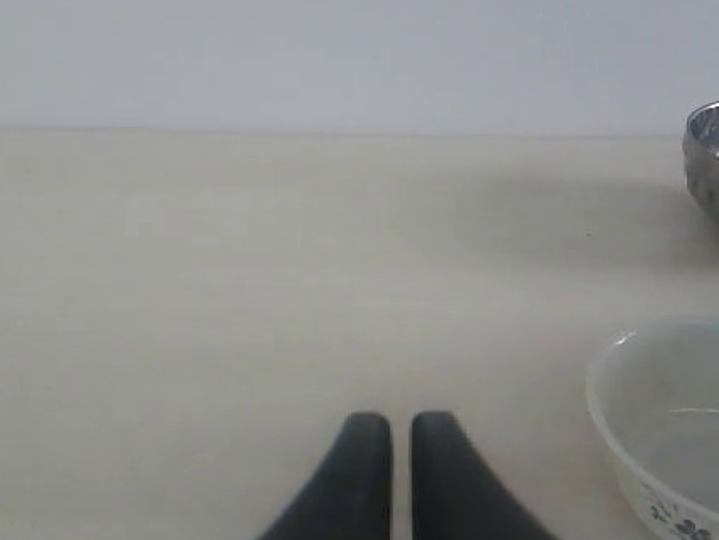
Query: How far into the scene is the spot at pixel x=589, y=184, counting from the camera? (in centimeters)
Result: 61.3 cm
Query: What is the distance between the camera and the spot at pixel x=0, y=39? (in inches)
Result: 26.0 in
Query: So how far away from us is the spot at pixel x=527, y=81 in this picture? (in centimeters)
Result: 66.2 cm
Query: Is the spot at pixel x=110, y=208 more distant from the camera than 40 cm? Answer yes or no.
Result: yes
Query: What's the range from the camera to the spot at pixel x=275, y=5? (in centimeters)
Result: 63.7 cm
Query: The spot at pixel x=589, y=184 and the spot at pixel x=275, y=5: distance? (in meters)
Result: 0.272 m
